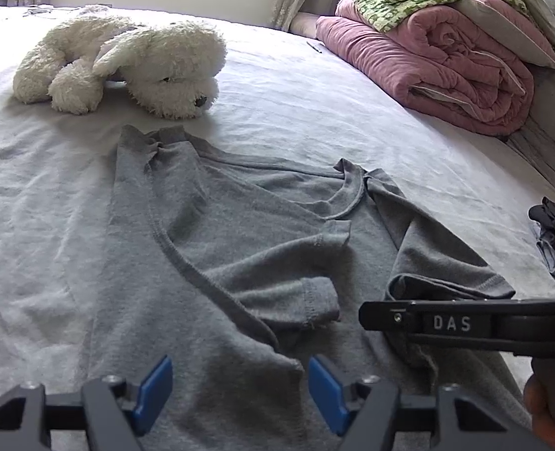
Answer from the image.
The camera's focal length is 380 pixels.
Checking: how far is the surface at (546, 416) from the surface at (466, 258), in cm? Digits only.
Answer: 17.5
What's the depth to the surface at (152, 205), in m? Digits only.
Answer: 0.259
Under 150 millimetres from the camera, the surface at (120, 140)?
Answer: No
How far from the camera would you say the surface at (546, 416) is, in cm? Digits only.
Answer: 13.5
